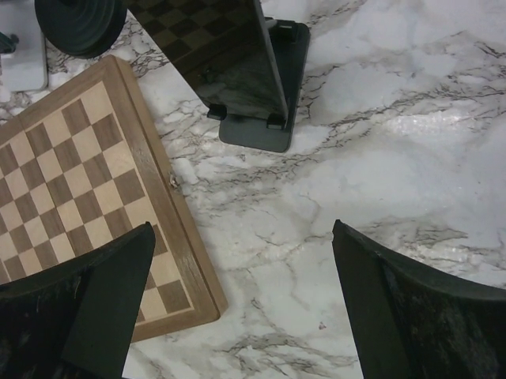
Question: Tell me if the phone stand at pixel 273,127 is further right than the fingers. (Y/N)
Answer: Y.

